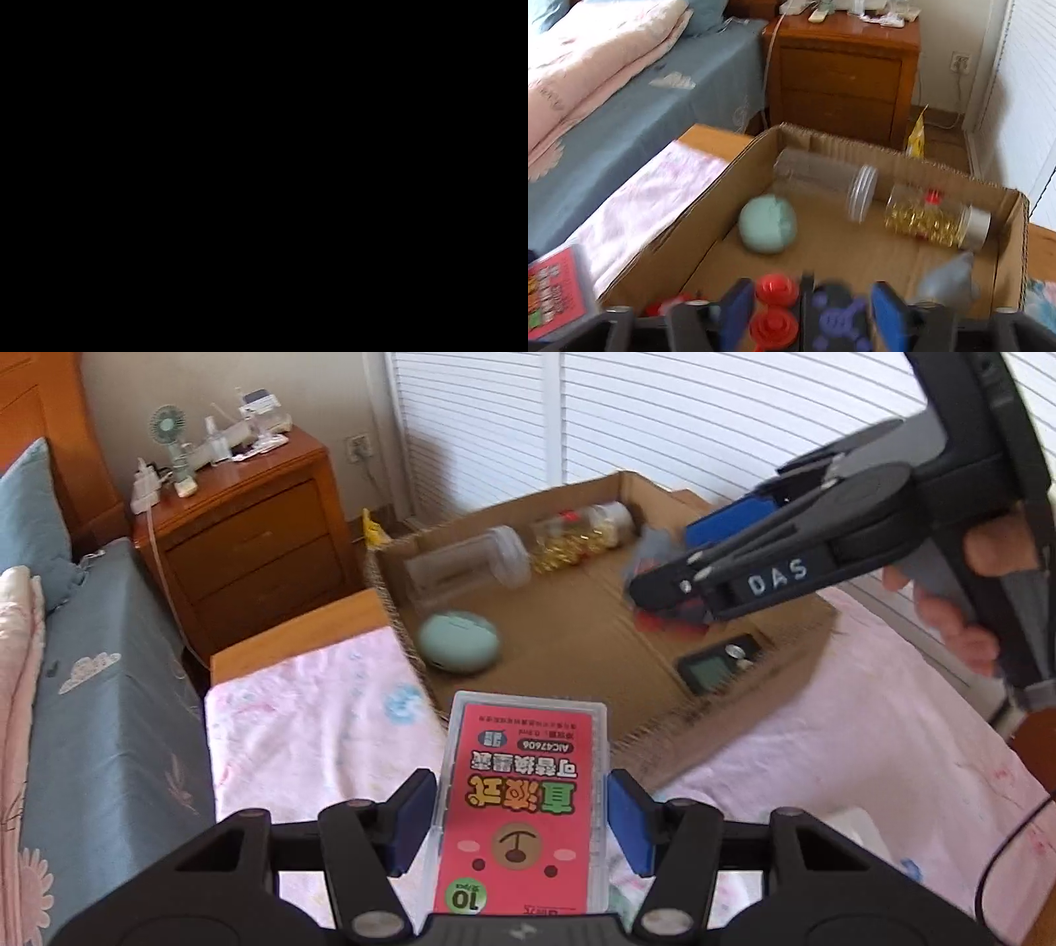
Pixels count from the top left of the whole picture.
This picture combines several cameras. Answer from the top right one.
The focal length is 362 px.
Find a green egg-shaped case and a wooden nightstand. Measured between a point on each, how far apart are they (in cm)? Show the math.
Green egg-shaped case: pixel (769, 231), depth ~ 30.1 cm
Wooden nightstand: pixel (844, 77), depth ~ 105.7 cm
Gap in the image plane ~ 43.3 cm
Depth gap = 105.7 - 30.1 = 75.6 cm
Total distance = sqrt(gap in the image plane**2 + depth gap**2) = sqrt(43.3**2 + 75.6**2) = 87.1 cm
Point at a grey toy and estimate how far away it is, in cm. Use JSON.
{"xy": [950, 285], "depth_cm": 22.8}
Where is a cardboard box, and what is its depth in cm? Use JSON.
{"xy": [1013, 251], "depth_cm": 26.0}
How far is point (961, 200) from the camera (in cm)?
30.5
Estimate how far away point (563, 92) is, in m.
0.622
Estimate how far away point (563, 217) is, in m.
0.476
